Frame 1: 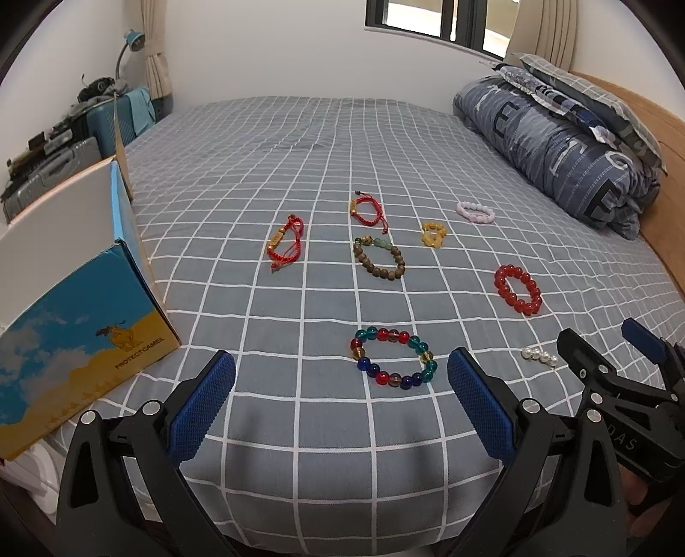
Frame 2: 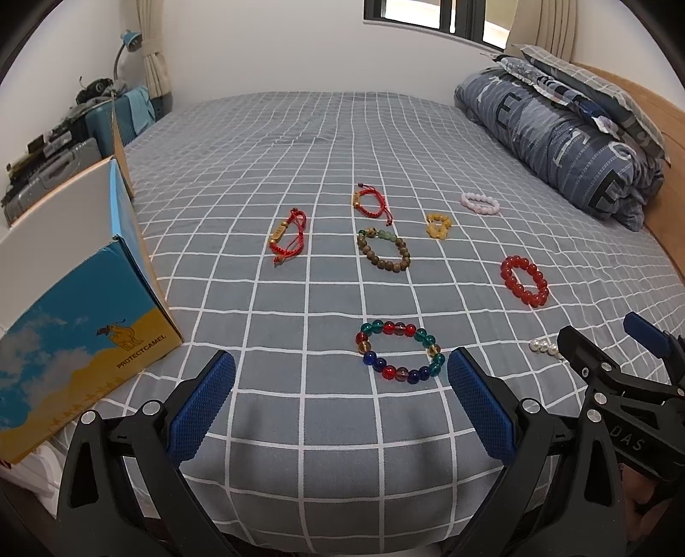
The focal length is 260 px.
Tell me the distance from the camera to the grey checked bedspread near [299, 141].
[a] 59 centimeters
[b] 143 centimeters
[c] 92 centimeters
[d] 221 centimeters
a
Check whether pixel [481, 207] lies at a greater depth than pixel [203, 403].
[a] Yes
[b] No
a
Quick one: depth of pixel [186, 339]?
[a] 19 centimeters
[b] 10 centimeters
a
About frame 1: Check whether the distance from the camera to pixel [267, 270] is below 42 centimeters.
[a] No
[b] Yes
b
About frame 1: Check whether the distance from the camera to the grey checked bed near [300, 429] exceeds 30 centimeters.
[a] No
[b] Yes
a
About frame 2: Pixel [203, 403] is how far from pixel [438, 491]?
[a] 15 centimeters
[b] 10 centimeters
a
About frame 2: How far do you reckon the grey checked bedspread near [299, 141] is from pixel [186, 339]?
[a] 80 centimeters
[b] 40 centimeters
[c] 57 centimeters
c
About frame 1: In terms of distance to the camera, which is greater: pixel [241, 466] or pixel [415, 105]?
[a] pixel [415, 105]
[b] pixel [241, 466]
a
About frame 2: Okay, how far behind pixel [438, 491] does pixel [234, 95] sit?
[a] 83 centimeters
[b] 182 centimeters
a
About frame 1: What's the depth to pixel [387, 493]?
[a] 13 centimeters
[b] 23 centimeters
a
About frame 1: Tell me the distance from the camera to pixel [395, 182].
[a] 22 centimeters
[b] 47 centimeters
b
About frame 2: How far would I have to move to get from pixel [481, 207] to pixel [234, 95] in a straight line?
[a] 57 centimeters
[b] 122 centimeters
b
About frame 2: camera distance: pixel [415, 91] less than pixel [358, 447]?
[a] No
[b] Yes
a
